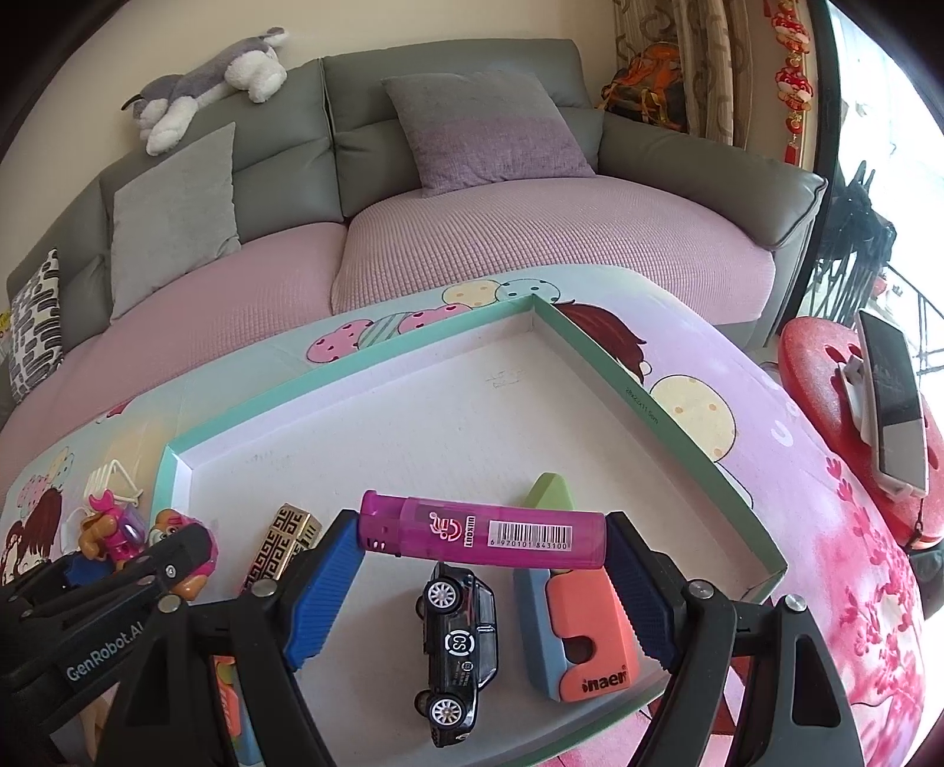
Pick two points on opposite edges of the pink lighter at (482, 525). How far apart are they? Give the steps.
Physical span ≈ 1.8 cm
Opposite edges: (479, 564), (485, 505)
Apparent span = sqrt((485 - 479)^2 + (564 - 505)^2) = 59 px
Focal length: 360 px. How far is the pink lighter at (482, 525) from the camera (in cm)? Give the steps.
Distance from the camera = focal length * physical span / apparent span = 360 * 1.8 / 59 = 11.0 cm
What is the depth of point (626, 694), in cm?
10.6
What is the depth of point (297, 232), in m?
0.647
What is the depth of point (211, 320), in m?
0.385
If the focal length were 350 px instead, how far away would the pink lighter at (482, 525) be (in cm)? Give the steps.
Distance from the camera = focal length * physical span / apparent span = 350 * 1.8 / 59 = 10.7 cm
